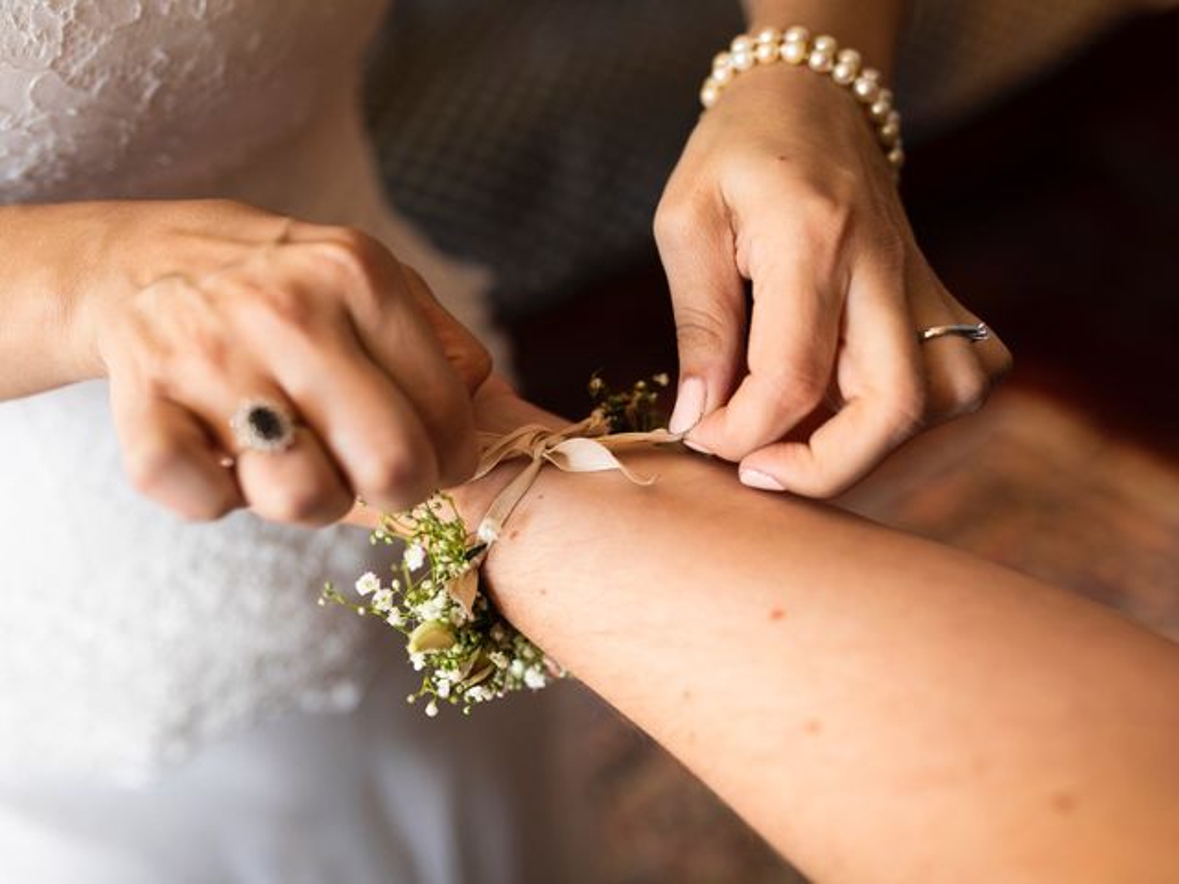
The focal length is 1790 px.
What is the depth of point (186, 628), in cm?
58.6
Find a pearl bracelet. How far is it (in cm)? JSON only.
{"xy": [817, 63], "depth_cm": 54.4}
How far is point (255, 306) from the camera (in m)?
0.406
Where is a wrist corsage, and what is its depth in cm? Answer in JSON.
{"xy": [455, 558], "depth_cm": 48.2}
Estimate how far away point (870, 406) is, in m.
0.465
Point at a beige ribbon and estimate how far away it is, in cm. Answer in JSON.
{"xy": [538, 453], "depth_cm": 48.7}
